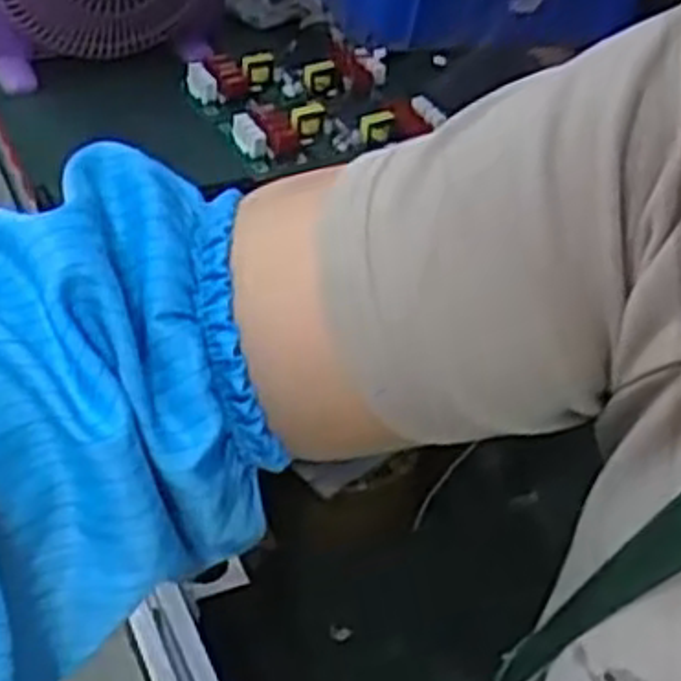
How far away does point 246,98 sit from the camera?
3.891 ft

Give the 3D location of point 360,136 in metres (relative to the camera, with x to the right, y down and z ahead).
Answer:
(0.021, -0.213, 1.154)

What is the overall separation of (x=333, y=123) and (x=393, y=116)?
0.230 ft

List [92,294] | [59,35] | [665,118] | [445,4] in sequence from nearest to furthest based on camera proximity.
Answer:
[665,118] → [92,294] → [59,35] → [445,4]

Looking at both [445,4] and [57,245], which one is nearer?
[57,245]

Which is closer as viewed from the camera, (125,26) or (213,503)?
(213,503)

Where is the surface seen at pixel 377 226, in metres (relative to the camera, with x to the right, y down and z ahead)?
(0.009, -0.027, 0.263)

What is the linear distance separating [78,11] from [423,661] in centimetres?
97.6

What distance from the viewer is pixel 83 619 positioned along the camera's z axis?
0.905 ft

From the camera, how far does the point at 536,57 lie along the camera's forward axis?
1.377m

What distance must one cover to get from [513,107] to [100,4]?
0.934 metres

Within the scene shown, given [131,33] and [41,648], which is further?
[131,33]

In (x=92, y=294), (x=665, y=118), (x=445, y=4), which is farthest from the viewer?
(x=445, y=4)

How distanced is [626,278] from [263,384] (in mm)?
93

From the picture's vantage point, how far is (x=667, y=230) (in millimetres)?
231

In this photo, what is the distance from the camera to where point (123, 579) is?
0.272m

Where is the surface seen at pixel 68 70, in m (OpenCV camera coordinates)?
(-0.285, -0.283, 1.153)

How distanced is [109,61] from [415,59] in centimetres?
35.4

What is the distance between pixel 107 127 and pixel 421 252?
37.32 inches

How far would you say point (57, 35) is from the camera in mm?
1121

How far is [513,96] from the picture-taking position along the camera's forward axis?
0.899 feet

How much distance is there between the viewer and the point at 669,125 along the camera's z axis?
0.776ft

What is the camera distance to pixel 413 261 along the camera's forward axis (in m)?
0.257
